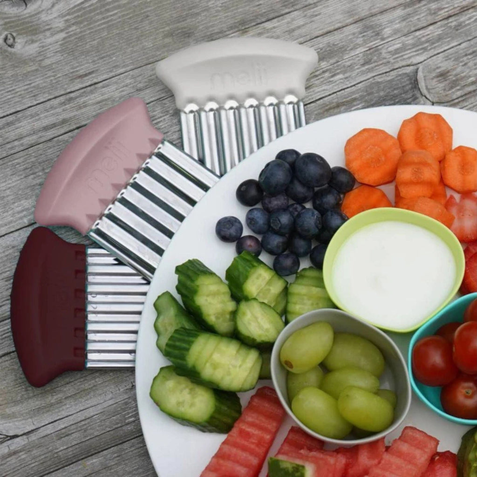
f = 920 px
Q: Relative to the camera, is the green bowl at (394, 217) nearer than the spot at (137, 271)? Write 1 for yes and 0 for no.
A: 1
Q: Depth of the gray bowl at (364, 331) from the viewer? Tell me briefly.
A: About 46.8 centimetres.
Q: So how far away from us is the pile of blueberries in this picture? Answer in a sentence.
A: Its depth is about 50.4 centimetres.
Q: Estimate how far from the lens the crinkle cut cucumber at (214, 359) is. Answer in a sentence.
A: It's roughly 45.9 centimetres from the lens.
